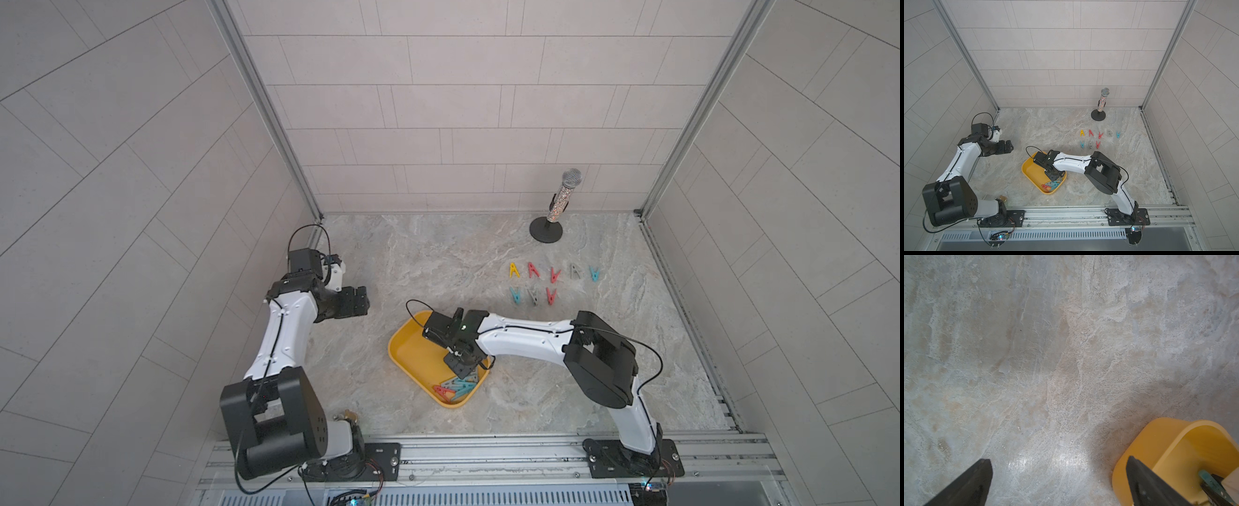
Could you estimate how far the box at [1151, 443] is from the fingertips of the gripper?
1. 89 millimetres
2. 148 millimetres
2. 148 millimetres
